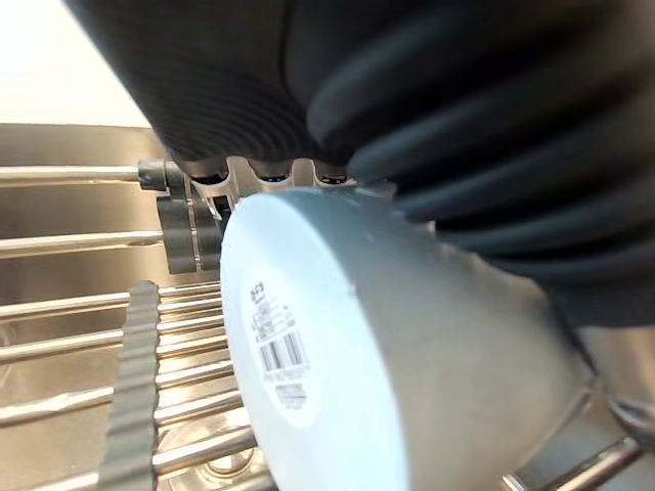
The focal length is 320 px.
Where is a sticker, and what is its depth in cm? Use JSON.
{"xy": [273, 321], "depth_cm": 7.2}
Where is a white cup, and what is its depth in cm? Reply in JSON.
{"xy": [401, 365], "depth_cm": 5.0}
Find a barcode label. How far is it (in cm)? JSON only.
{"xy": [280, 353], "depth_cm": 7.2}
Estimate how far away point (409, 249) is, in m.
0.062
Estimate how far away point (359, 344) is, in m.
0.052
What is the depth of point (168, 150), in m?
0.092
